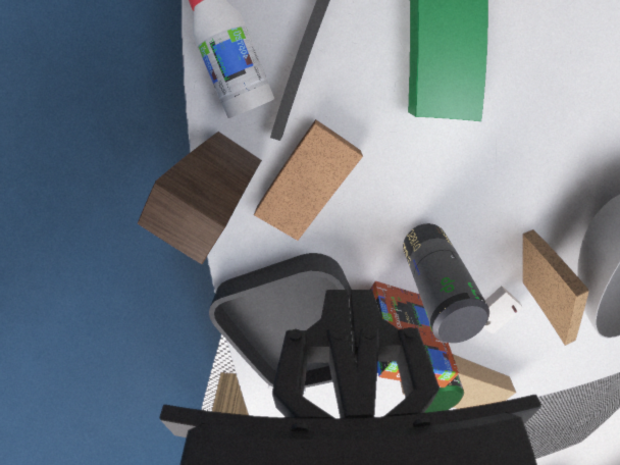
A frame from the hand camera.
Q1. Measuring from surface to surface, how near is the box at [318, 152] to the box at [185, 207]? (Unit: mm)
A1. 21 millimeters.

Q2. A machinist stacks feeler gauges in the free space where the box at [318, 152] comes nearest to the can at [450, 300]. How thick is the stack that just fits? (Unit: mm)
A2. 100 millimeters.

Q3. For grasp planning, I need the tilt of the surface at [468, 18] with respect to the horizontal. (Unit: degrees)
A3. 0°.

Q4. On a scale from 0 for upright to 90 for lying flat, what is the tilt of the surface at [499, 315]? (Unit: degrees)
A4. 90°.

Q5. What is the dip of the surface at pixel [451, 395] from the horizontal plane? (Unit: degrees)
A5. 2°.

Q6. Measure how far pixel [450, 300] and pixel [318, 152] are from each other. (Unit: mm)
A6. 171 millimeters.

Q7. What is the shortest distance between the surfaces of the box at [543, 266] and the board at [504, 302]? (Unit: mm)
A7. 24 millimeters.

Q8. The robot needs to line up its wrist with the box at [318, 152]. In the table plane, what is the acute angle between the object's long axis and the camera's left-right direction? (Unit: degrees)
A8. 56°.

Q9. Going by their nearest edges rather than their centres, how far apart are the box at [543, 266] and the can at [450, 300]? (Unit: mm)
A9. 110 millimeters.

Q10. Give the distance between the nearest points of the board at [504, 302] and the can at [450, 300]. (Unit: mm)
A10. 123 millimeters.

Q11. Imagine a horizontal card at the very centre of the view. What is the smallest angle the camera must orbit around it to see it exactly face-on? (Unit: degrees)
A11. 30°.

